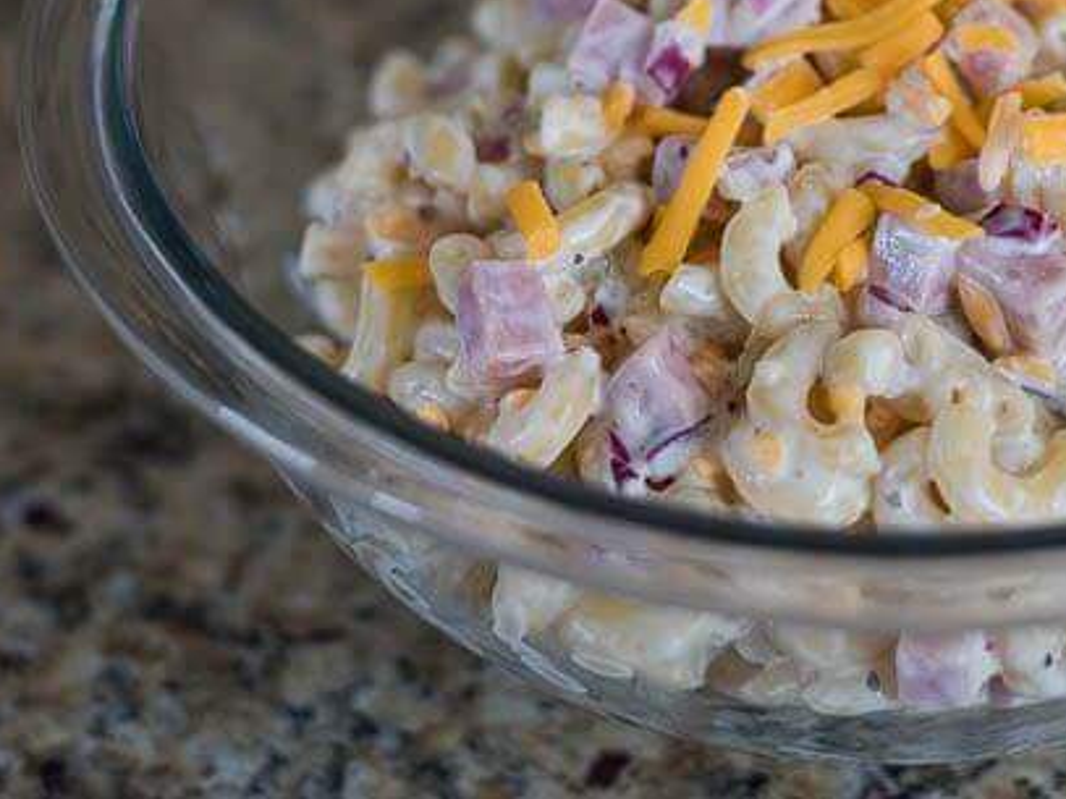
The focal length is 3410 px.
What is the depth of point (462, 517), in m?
0.372
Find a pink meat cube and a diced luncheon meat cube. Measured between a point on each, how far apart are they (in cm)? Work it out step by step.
Pink meat cube: at (1033, 286), depth ≈ 39.6 cm
Diced luncheon meat cube: at (656, 409), depth ≈ 39.4 cm
Offset across the image ≈ 4.6 cm
Depth offset = 39.6 - 39.4 = 0.2 cm
Straight-line distance = √(offset across the image² + depth offset²) = √(4.6² + 0.2²) = 4.6 cm
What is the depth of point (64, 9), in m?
0.432
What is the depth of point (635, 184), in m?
0.417
